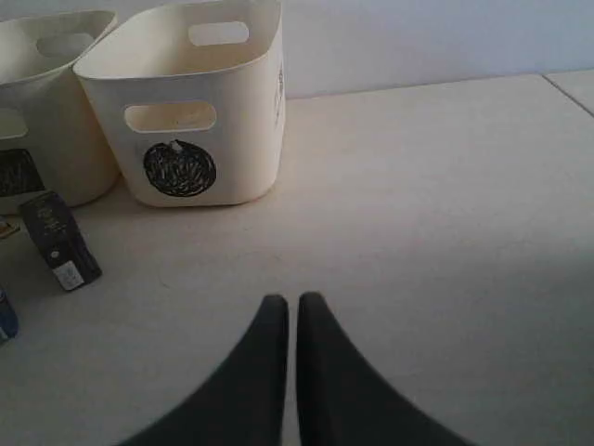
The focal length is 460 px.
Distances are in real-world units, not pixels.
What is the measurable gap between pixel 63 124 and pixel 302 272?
26.5cm

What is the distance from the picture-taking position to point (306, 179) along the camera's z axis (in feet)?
1.633

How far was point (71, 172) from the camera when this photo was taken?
1.522 feet

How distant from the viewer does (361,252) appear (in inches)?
15.61

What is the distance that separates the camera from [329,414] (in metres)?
0.067

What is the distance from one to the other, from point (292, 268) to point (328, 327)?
29.1 cm

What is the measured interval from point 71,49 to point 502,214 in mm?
576

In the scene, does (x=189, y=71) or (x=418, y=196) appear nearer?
(x=418, y=196)

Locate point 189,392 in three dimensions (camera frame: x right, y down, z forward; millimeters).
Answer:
(-69, 123, 302)

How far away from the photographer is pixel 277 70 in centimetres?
45.9

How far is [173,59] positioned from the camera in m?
0.594

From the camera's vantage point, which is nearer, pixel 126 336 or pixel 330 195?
pixel 126 336

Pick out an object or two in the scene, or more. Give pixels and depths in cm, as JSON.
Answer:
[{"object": "purple carton", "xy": [58, 241], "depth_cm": 37.1}]

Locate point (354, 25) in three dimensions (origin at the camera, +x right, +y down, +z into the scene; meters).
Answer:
(0.079, -0.241, 0.620)

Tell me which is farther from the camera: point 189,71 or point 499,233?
point 189,71

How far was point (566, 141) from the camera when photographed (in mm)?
511

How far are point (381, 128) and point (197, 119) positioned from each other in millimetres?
238

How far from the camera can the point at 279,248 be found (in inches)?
16.11
